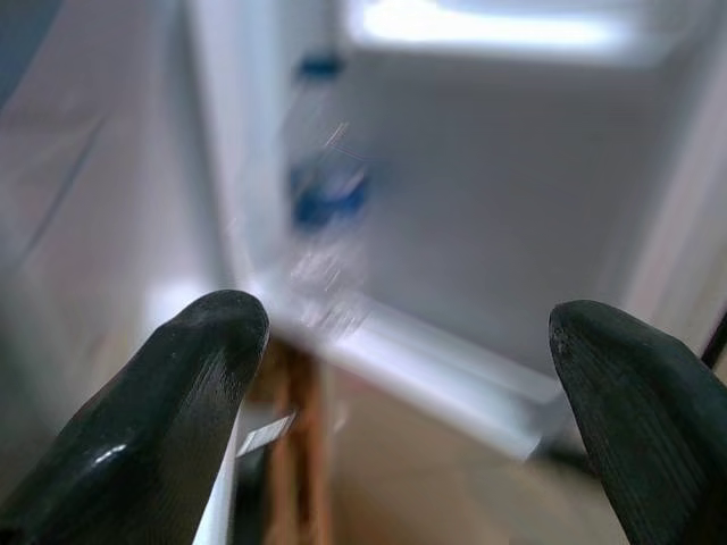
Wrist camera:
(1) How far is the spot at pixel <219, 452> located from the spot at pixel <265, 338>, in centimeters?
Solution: Roughly 2.7 centimeters
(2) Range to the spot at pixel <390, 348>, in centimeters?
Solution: Roughly 38.9 centimeters
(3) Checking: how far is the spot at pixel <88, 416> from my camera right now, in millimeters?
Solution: Roughly 61 millimeters
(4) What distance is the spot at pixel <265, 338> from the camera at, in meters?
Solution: Roughly 0.102 meters
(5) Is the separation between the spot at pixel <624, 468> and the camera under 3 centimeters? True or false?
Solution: False
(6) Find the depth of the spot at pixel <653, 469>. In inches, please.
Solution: Roughly 2.7 inches
